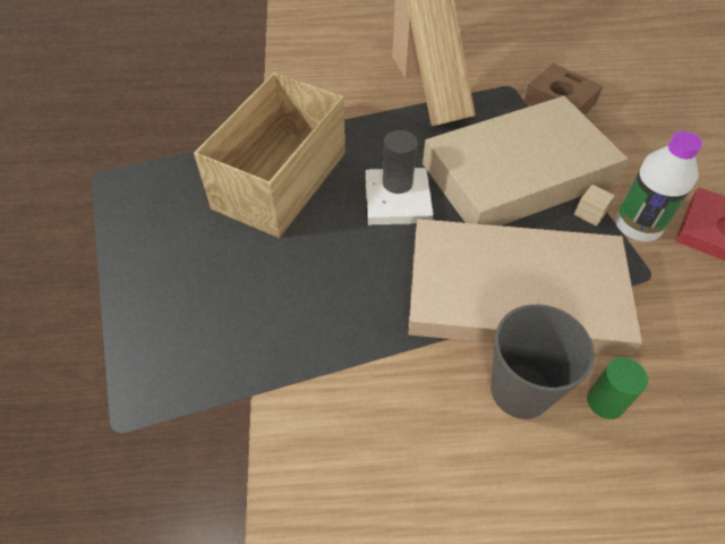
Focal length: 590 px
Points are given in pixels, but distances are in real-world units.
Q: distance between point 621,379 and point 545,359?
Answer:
about 7.4 centimetres
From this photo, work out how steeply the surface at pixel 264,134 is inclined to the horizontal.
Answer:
about 90 deg
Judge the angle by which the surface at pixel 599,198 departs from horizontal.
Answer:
about 1 deg
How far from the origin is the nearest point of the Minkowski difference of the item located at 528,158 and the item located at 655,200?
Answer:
about 3.8 centimetres
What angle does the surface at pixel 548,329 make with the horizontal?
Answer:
about 82 deg
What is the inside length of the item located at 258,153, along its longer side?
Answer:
about 16.4 centimetres
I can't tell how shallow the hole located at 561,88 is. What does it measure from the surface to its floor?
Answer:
about 2.0 centimetres
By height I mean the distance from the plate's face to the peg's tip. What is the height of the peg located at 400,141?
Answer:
about 6.9 centimetres
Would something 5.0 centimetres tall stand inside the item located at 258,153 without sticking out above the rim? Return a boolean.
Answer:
true
